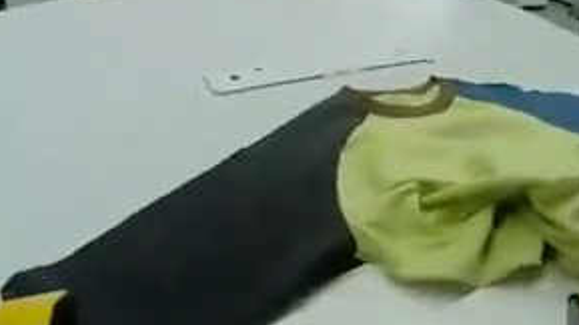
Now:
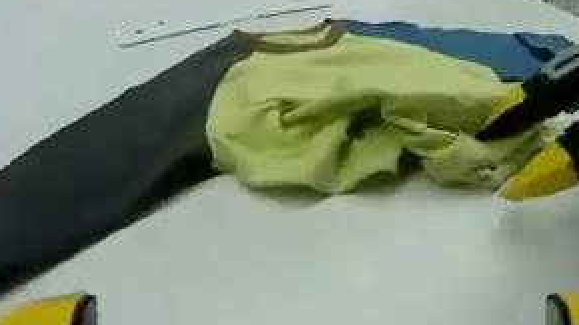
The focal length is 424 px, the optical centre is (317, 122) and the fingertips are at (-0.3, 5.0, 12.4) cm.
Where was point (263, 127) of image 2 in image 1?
[402, 211]
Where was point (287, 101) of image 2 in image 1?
[425, 182]
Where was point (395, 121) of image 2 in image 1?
[542, 211]
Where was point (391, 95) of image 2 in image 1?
[539, 182]
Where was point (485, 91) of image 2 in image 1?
out of view
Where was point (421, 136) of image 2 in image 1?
[564, 230]
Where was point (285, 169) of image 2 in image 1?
[434, 262]
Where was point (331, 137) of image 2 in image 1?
[481, 228]
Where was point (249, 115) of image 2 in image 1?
[388, 198]
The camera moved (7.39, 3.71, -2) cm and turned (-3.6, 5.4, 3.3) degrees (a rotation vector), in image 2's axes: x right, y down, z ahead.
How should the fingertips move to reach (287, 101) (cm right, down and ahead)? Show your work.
Match in image 1: (425, 182)
Lens distortion: small
With the camera's turn undone = (425, 182) rotated by (3.6, -5.4, -3.3) degrees = (385, 149)
Shift in x = 385 − 287 = 98 px
Pixels from centre = 385 − 317 = 68 px
Depth = (focal length × move right − pixels from centre × move ahead) / shift = (424 × 7.39 − 68 × (-2)) / 98 = (3133.36 − (-136)) / 98 = 3269.36 / 98 = 33.4 cm
Right of the camera = (x − centre x) × depth / focal length = (287 − 317) × 33.4 / 424 = -2.4 cm
Down from the camera = (y − centre y) × depth / focal length = (101 − 122) × 33.4 / 424 = -1.7 cm
Offset = (right, down, depth) − fingertips = (-2.4, -1.7, 33.4) − (-0.3, 5.0, 12.4) = (-2.1, -6.7, 21.0) cm
Between the fingers? no
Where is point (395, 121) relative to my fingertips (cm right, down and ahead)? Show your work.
Match in image 1: (542, 211)
Lens distortion: too large to triangulate
Depth by eye ≈ 28.9 cm
Right of the camera = (x − centre x) × depth / focal length = (395 − 317) × 28.9 / 424 = 5.3 cm
Down from the camera = (y − centre y) × depth / focal length = (121 − 122) × 28.9 / 424 = -0.1 cm
Offset = (right, down, depth) − fingertips = (5.3, -0.1, 28.9) − (-0.3, 5.0, 12.4) = (5.6, -5.1, 16.5) cm
Between the fingers? no
